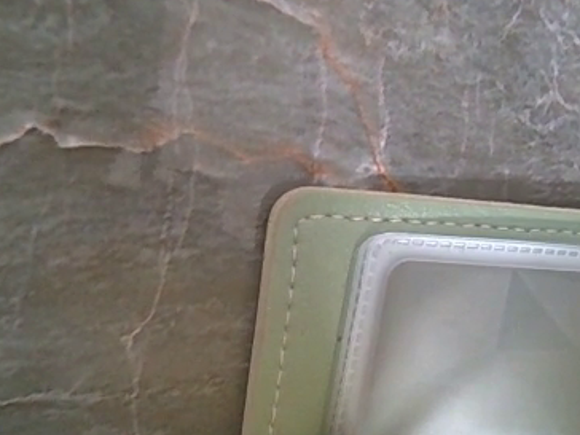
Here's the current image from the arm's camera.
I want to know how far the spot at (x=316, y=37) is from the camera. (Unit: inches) It's roughly 3.1 in from the lens.
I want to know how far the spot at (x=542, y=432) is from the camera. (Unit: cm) Roughly 9.8 cm.
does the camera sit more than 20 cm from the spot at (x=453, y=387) No
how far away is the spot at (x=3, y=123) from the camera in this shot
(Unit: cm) Maybe 6.8 cm.
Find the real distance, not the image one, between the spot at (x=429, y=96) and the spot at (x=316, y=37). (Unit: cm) Around 1.9 cm.
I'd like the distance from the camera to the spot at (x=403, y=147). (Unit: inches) It's roughly 3.4 in from the lens.
